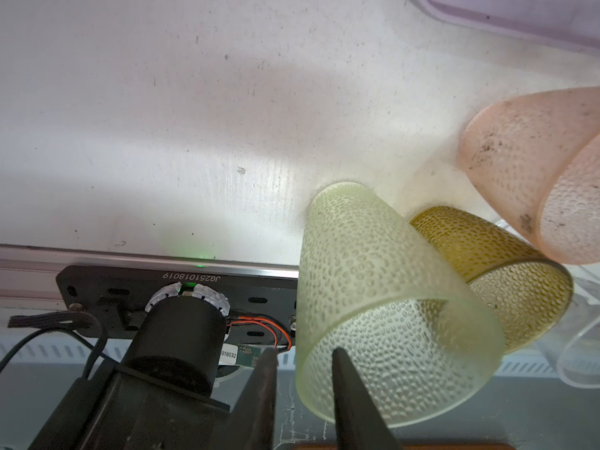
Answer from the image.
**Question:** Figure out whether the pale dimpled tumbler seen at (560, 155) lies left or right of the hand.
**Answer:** Right

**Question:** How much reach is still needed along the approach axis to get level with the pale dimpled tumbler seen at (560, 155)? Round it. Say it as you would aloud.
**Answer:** Four centimetres

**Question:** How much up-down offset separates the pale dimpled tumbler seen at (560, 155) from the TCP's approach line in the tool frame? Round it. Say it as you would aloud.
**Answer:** Up by seven centimetres

